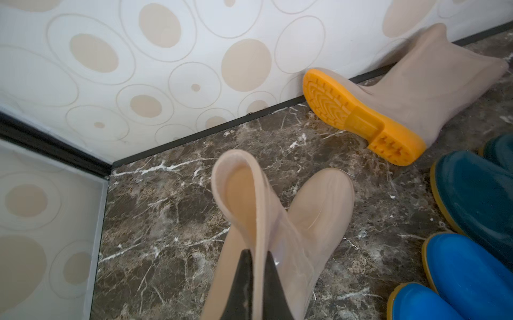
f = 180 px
Prompt: When the gripper slides sideways to push the bright blue rain boot at pixel (460, 267), which side of the gripper leads, right or left, from the camera's view?
Response: Right

Prompt: Which half of the frame is the better place to drop a tool that must not touch the bright blue rain boot at pixel (460, 267), right or left?
Response: Left

Prompt: Which side of the photo, top or bottom, should a crop start from so that the bright blue rain boot at pixel (460, 267) disappears before the orange sole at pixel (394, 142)?
Response: Bottom

Prompt: Was the camera aimed too far right to have the orange sole centred?
Response: No

